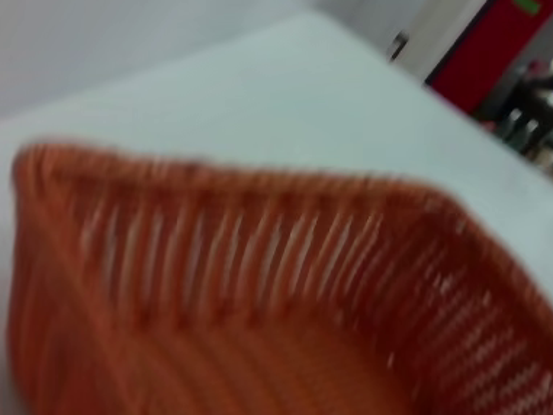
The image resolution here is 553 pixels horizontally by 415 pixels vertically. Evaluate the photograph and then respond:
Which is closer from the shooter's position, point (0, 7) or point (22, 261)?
point (22, 261)

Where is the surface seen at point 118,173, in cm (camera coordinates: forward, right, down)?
(38.9, -7.0, -1.5)

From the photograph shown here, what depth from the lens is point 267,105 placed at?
75.6cm

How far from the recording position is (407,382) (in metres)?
0.517

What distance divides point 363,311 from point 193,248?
0.139m

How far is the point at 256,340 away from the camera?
485mm

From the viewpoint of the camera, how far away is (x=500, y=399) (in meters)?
0.492

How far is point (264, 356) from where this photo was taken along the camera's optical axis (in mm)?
478

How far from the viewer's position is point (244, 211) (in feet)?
1.464

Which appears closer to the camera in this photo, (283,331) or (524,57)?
(283,331)

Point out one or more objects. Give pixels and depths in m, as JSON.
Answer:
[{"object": "orange basket", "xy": [283, 357], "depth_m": 0.485}]

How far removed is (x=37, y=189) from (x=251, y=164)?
33.4 cm

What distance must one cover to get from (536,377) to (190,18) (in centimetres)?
37.5

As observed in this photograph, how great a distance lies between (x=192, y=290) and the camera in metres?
0.457

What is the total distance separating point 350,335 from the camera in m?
0.525

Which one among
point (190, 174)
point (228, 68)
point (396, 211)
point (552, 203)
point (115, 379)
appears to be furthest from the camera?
point (552, 203)

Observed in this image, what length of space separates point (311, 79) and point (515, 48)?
11.105ft

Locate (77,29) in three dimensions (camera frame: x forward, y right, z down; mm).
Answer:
(541, -122, -109)
